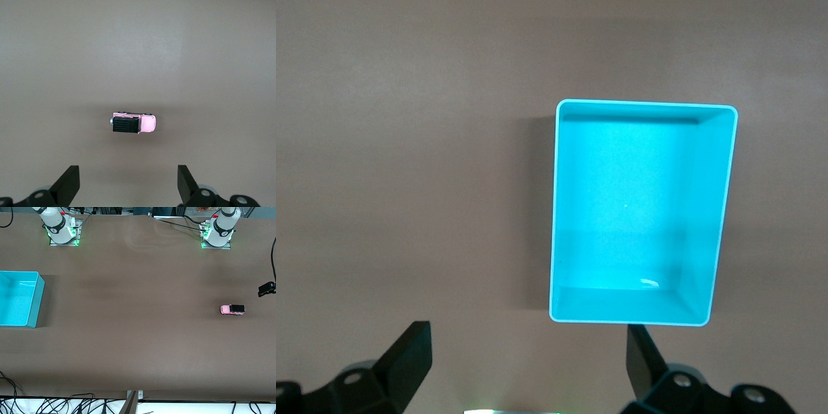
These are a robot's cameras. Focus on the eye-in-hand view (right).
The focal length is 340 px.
The left/right displacement of the bin seen at column 564, row 217 relative to the tool tip is 3.3 centimetres right.
The approach depth from the fingertips to the bin seen at column 564, row 217 is about 39.6 centimetres.
